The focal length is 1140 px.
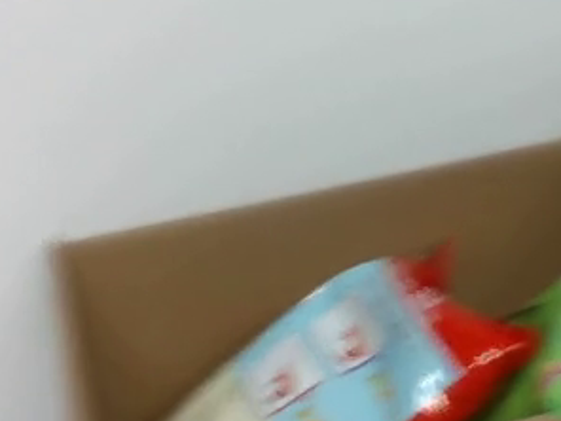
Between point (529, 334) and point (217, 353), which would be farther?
point (217, 353)

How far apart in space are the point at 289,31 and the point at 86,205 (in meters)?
0.130

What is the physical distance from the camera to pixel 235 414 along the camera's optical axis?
523 mm

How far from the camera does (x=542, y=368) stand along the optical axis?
0.451m

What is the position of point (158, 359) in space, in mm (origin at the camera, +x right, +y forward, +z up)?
(-64, 597, -78)

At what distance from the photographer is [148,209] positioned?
1.888 ft

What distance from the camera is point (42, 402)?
61.4 cm

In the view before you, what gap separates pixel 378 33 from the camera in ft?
1.835

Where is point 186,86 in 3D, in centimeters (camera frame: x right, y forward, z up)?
(-4.4, 55.1, 5.8)

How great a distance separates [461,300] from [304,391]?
0.146 metres

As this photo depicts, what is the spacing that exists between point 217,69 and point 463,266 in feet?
0.562

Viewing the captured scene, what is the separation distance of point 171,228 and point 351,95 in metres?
0.110

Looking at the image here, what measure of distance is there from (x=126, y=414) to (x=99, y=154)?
143mm

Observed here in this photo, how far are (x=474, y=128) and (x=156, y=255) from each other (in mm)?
176

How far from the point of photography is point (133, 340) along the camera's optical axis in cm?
58.9

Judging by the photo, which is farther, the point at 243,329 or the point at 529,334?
the point at 243,329

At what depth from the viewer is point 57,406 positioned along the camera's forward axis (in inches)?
24.32

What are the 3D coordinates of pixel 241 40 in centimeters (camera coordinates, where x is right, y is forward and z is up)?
(-1.8, 54.7, 7.9)

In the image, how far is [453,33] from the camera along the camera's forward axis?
0.568 m

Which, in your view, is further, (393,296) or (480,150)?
(480,150)

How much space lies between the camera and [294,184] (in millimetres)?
587
